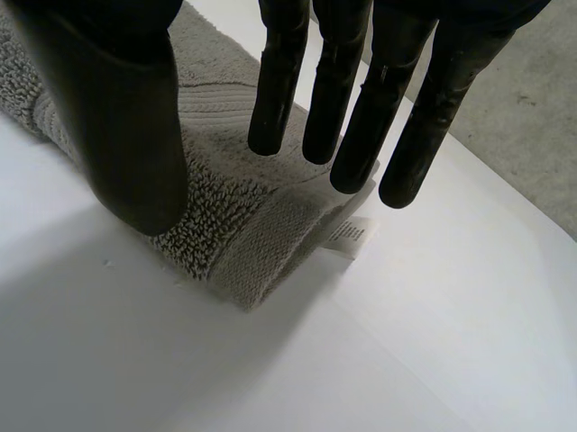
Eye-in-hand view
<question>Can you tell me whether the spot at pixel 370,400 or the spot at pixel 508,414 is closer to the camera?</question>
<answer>The spot at pixel 370,400.</answer>
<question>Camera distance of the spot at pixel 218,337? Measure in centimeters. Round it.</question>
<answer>20 centimetres.</answer>
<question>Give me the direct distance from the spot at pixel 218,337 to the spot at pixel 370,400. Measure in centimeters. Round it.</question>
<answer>10 centimetres.</answer>
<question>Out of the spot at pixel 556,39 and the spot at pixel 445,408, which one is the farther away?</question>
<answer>The spot at pixel 556,39.</answer>
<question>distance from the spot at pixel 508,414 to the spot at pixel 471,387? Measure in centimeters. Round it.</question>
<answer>3 centimetres.</answer>
